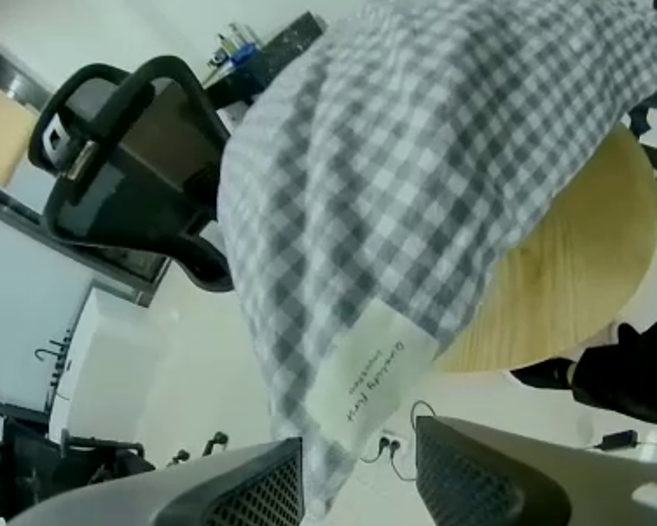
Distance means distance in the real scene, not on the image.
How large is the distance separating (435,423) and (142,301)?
112.57 inches

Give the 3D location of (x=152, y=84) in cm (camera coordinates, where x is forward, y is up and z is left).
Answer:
(43.4, 35.8, 35.0)

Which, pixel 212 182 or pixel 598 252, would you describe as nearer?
pixel 598 252

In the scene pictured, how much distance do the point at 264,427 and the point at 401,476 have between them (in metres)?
0.68

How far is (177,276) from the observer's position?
7.405ft

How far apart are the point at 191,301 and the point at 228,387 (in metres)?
0.87

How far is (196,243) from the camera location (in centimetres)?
75.3

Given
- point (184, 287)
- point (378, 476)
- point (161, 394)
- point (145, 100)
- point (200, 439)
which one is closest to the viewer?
point (145, 100)

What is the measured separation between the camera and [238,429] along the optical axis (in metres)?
1.16

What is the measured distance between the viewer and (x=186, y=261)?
2.746 feet

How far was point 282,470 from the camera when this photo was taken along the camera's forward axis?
82 millimetres

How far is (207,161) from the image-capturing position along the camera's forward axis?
0.66 metres

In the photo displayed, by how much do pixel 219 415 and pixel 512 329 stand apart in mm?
1517

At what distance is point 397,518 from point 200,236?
1115mm

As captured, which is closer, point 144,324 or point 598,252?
point 598,252

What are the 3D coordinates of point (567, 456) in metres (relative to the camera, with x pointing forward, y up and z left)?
(0.044, -0.053, -0.066)

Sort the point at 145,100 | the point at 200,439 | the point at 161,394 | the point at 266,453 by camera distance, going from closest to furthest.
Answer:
the point at 266,453 → the point at 145,100 → the point at 200,439 → the point at 161,394

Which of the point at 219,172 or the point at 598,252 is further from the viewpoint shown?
the point at 219,172

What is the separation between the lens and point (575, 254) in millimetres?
203

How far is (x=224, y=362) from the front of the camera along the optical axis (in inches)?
56.45

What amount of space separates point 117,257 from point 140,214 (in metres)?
2.05

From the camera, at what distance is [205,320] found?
5.653ft

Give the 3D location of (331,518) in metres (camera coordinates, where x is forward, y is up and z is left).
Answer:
(0.736, -0.964, 0.015)
